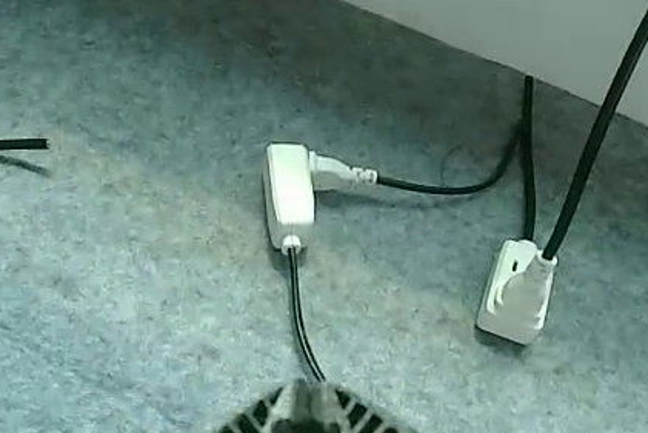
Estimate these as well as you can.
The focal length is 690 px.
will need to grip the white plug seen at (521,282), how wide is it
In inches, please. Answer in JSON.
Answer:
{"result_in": 1.3}
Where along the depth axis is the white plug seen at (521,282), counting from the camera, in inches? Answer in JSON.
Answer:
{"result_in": 13.2}
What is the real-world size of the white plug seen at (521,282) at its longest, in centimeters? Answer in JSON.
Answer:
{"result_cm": 5.1}
